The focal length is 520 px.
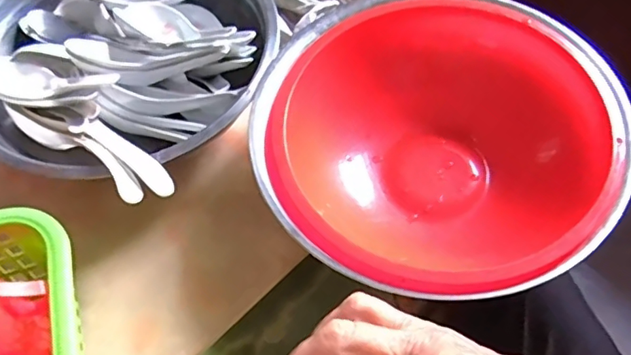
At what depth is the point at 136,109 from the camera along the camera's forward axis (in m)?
0.456

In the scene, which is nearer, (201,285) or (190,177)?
(201,285)

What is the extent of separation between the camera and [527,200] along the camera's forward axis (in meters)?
0.408

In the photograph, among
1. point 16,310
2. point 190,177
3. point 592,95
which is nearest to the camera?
point 16,310

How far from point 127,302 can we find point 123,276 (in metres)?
0.022

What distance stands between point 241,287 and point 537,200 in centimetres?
24.5

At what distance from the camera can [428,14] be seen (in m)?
0.449

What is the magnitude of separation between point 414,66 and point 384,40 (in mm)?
33

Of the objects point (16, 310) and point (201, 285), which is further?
point (201, 285)

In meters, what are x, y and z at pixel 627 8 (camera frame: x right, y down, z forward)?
(0.509, -0.274, 0.835)

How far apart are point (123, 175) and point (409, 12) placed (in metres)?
0.261

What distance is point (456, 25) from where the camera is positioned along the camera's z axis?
0.446m

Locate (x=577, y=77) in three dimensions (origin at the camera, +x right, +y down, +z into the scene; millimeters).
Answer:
(207, -78, 402)

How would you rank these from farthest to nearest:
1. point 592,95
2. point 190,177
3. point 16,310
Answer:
point 190,177, point 592,95, point 16,310

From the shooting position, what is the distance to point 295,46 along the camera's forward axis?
1.483ft

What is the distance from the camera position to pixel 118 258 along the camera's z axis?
0.435 metres

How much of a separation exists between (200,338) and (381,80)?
0.848ft

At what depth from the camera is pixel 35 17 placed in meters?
0.521

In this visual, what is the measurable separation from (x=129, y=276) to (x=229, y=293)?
8.1 centimetres

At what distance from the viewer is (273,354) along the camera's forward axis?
379 mm

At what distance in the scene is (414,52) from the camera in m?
0.454

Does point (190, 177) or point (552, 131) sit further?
point (190, 177)

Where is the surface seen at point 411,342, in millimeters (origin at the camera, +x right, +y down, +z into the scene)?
(42, 73, 221)
